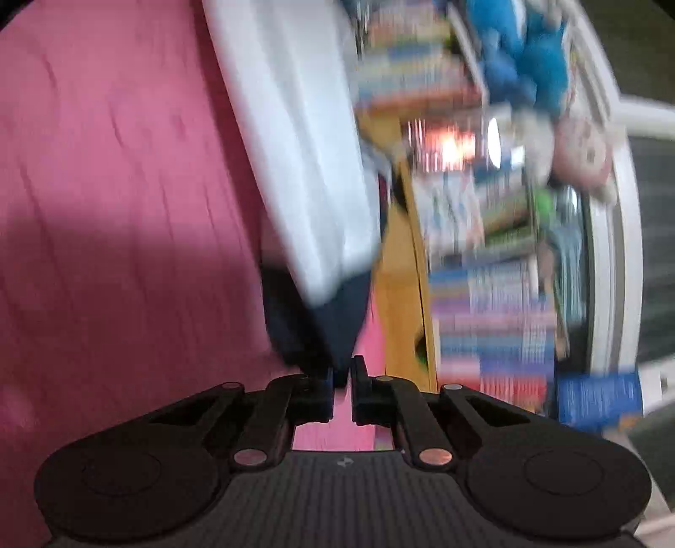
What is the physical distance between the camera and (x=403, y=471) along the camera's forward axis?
0.173 feet

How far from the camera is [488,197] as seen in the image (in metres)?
0.485

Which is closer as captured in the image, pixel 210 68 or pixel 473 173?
pixel 210 68

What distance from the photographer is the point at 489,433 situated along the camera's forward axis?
0.203 ft

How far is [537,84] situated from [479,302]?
40.1cm

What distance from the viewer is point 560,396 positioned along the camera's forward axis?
480 mm

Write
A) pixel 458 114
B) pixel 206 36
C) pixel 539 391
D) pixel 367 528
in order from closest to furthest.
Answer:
pixel 367 528, pixel 206 36, pixel 458 114, pixel 539 391

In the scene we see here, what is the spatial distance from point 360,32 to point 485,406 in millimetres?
573

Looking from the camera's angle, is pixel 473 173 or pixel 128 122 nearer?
pixel 128 122

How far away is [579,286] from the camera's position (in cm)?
50.6

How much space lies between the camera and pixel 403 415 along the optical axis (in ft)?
0.245

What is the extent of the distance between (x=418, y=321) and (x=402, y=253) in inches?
4.20

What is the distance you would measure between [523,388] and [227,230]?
57.6 centimetres

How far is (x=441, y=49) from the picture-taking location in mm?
410

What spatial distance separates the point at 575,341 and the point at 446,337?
40.4 centimetres

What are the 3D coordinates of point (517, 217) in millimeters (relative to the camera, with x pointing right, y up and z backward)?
(300, 127, -481)

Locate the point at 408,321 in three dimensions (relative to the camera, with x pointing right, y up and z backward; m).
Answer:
(0.099, -0.048, -0.481)

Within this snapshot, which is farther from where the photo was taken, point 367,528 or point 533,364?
point 533,364

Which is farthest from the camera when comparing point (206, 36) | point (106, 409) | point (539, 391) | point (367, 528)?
point (539, 391)

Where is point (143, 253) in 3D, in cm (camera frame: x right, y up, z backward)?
(-6.4, 1.2, -8.7)

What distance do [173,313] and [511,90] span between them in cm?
57.7

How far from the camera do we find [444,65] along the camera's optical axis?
412mm

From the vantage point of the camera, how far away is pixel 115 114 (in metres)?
0.069
